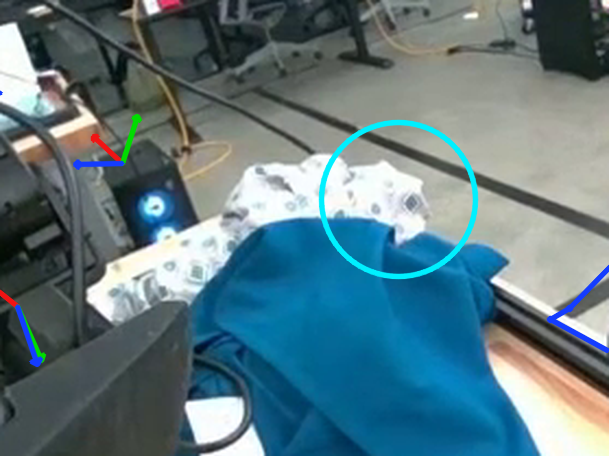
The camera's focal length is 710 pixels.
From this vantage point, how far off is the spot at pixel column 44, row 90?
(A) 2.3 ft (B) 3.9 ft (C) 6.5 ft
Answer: (C) 6.5 ft
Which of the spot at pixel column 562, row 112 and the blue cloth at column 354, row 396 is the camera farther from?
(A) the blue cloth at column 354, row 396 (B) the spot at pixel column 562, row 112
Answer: (B) the spot at pixel column 562, row 112
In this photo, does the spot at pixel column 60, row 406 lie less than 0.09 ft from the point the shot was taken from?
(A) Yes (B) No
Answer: (B) No
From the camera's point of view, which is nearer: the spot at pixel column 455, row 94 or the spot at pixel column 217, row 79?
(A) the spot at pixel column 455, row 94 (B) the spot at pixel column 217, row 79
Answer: (A) the spot at pixel column 455, row 94
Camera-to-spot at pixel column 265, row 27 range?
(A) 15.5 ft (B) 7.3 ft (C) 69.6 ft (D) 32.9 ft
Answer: (A) 15.5 ft
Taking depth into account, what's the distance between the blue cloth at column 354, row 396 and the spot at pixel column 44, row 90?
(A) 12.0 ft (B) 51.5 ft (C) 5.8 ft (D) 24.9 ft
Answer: (C) 5.8 ft
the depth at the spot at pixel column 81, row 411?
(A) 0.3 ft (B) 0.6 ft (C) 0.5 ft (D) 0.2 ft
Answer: (D) 0.2 ft
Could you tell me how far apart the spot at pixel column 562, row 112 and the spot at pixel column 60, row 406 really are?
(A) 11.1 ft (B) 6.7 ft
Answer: (A) 11.1 ft
